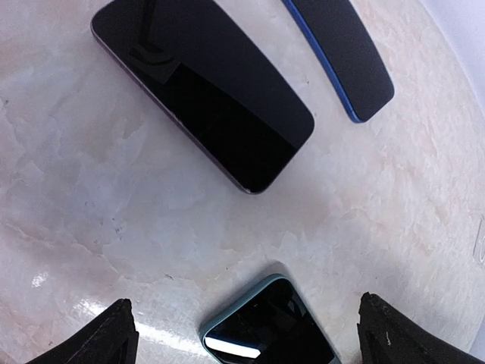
Question: How far is it, along the gripper's heading, from the fingertips to the phone at (268, 326)?
Answer: around 0.041 m

Question: The phone at (268, 326) — how much sideways and how much up or down to line up?
Answer: right by 0.016 m, down by 0.072 m

